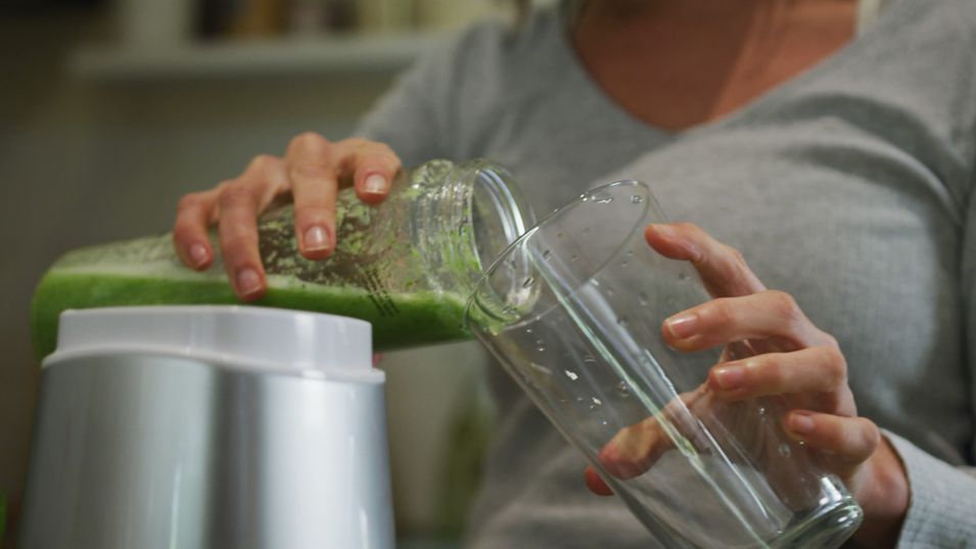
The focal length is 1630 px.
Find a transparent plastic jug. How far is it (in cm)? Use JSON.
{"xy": [358, 280], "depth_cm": 60.1}
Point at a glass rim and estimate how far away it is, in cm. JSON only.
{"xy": [554, 217], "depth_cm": 56.8}
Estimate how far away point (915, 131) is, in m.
0.77
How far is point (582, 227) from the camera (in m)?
0.59
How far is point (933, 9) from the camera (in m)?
0.80
